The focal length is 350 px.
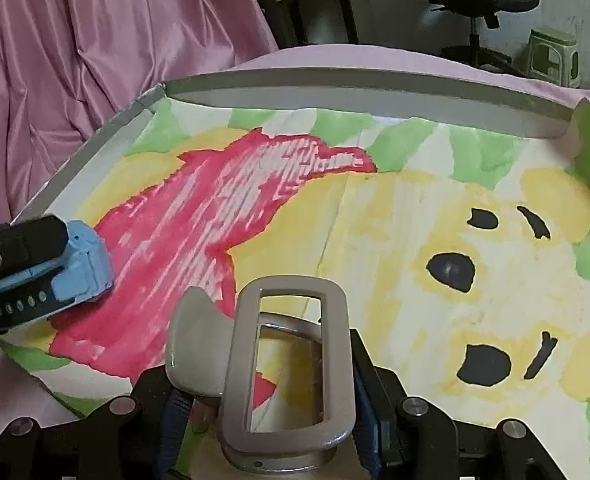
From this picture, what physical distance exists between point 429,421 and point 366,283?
8.3 cm

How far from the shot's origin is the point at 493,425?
99mm

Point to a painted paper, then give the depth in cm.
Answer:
(463,218), 16.7 cm

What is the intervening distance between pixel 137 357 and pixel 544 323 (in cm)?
17.8

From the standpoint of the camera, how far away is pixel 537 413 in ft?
0.32

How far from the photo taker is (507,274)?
0.14 m

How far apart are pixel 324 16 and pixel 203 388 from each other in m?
2.04

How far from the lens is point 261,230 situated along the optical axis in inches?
7.11

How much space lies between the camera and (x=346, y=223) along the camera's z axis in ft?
0.57

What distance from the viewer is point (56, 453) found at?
0.06 metres

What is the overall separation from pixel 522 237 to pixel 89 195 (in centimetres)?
28.1

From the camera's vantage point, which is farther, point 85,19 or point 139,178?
point 85,19

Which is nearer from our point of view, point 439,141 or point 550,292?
point 550,292

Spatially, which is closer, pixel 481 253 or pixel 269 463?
pixel 269 463

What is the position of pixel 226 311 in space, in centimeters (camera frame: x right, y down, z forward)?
(-3.0, 3.2, 15.1)

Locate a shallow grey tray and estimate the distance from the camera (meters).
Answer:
(377, 83), 0.236 meters

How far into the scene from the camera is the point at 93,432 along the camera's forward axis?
60 millimetres

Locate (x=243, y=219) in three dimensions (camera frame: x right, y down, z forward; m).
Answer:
(-0.027, -0.011, 0.188)

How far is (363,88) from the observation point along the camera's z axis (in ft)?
0.79
